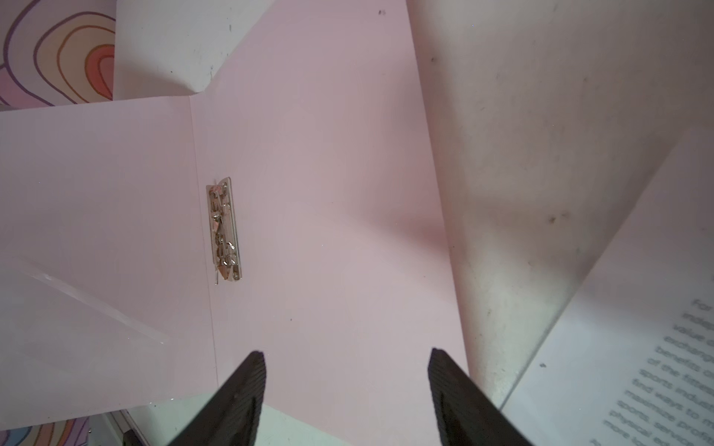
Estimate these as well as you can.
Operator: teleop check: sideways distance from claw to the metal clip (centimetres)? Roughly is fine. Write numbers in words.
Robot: Twelve centimetres to the left.
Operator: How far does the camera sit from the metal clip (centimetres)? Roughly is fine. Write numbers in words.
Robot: Twenty-six centimetres.
